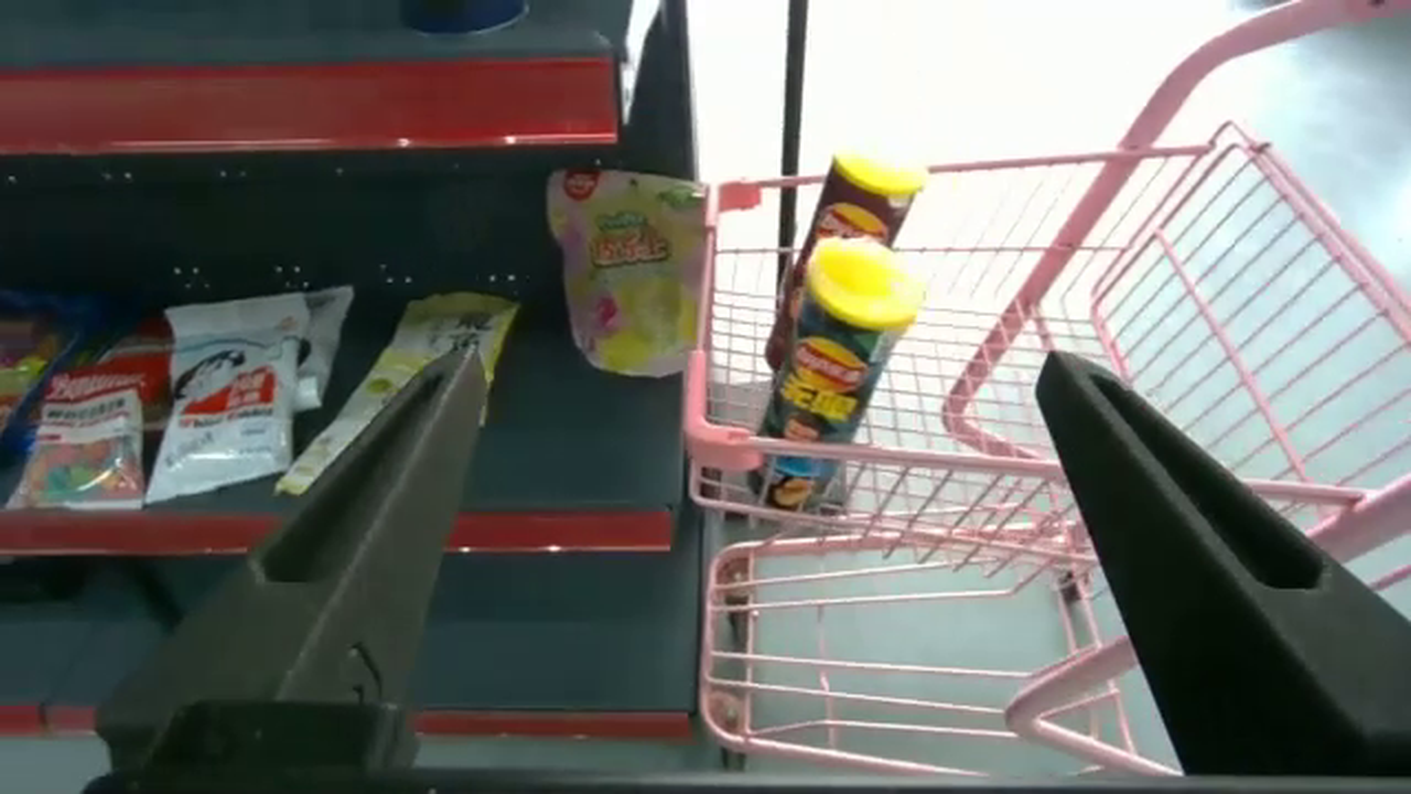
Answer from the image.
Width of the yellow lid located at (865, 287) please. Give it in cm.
Looks like 7cm.

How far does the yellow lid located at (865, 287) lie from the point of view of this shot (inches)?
Estimated at 16in.

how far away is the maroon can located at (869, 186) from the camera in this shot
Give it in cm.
50cm or so.

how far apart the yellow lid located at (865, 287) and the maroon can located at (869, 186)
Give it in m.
I'd say 0.13m.

